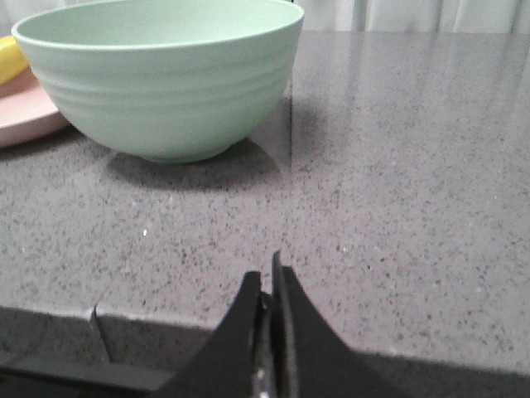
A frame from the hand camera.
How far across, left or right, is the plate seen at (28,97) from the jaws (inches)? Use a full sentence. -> Lining my fingers up with the plate seen at (28,97) takes a sideways move of 9.7 in to the left.
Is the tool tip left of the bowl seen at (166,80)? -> no
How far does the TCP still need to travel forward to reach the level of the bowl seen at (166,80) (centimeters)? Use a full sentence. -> The forward offset of the bowl seen at (166,80) from the gripper's fingertips along the approach axis is 13.1 cm.
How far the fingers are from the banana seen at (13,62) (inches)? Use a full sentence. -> From the end effector fingertips to the banana seen at (13,62) it is 17.2 in.
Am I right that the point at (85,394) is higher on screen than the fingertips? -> No.
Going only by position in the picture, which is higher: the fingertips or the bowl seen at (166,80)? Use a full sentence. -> In the picture, the bowl seen at (166,80) appears higher than the fingertips.
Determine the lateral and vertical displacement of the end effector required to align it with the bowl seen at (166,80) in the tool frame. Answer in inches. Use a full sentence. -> The in-plane displacement from the gripper axis to the bowl seen at (166,80) amounts to 2.2 in to the left and 1.9 in up.
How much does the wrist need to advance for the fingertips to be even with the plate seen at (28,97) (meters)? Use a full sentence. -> The remaining forward travel before the fingers are even with the plate seen at (28,97) is 0.332 m.
